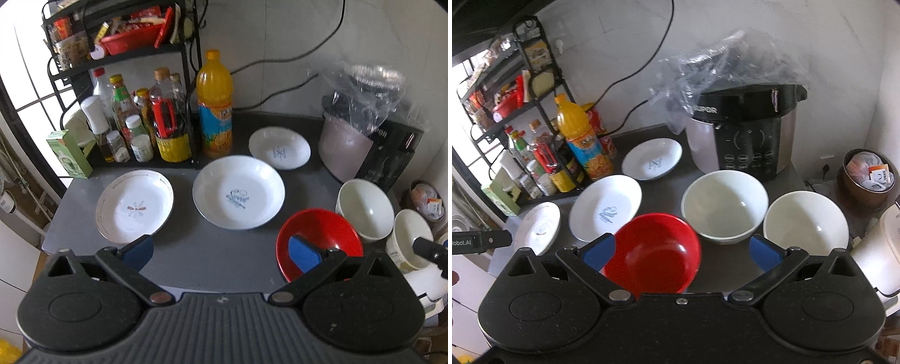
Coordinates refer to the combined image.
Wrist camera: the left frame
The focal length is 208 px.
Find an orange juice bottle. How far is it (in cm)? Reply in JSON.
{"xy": [215, 104], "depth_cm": 42.3}
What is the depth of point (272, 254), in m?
0.388
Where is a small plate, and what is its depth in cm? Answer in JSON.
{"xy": [279, 148], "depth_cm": 56.7}
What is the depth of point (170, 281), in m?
0.361
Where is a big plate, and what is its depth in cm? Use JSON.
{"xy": [238, 192], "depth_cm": 47.7}
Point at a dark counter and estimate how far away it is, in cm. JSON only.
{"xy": [219, 252], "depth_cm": 39.5}
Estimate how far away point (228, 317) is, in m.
0.050
